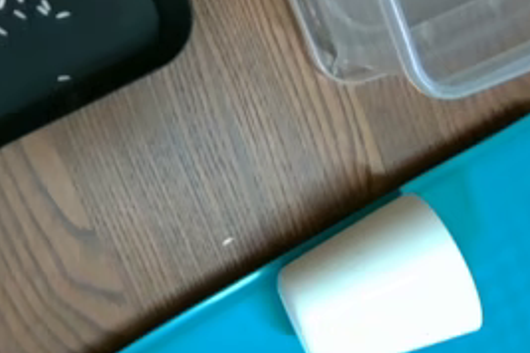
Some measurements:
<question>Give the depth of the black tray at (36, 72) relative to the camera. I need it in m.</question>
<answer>0.317 m.</answer>
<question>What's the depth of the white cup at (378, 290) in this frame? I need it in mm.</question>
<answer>319 mm.</answer>
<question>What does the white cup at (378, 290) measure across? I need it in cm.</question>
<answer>9.0 cm.</answer>
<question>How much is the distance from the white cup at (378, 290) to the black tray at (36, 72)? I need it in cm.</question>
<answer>20.0 cm.</answer>
